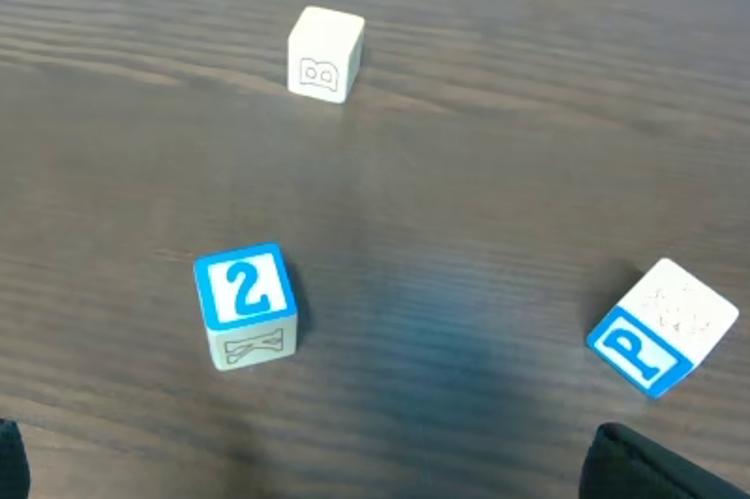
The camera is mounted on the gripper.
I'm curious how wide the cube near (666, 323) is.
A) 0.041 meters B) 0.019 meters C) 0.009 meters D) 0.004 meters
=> A
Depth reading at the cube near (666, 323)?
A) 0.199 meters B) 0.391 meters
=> A
